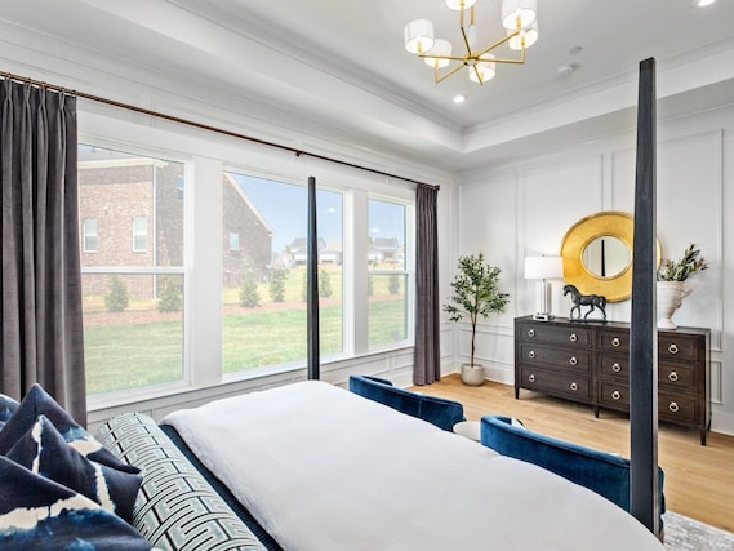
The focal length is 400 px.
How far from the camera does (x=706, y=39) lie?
275 cm

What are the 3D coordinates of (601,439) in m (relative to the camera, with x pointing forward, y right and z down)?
(3.12, 1.89, 1.32)

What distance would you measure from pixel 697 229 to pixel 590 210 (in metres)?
0.93

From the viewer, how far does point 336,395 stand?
7.08ft

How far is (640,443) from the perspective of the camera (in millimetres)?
1027

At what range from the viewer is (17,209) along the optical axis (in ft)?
7.34

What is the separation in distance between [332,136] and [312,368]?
7.30 feet

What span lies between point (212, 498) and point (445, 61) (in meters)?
2.43

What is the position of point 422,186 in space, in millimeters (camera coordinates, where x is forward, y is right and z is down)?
(4669, 662, -1053)

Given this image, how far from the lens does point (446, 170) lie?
201 inches

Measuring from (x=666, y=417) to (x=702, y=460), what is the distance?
0.42 m

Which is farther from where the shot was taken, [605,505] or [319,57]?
[319,57]

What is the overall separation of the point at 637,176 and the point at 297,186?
10.2ft

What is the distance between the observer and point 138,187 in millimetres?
2846

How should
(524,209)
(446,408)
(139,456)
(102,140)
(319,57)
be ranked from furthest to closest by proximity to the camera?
(524,209) > (319,57) > (102,140) > (446,408) > (139,456)

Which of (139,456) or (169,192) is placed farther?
(169,192)

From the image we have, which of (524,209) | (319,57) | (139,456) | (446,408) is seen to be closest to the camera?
(139,456)

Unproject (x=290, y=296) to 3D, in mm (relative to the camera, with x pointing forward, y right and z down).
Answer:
(3775, -716, 196)

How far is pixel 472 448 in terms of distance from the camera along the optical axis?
149cm

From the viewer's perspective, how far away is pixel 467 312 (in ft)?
16.9

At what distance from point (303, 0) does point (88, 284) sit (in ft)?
7.45

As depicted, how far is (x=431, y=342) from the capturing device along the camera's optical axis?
4.72 metres

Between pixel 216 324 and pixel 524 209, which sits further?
pixel 524 209
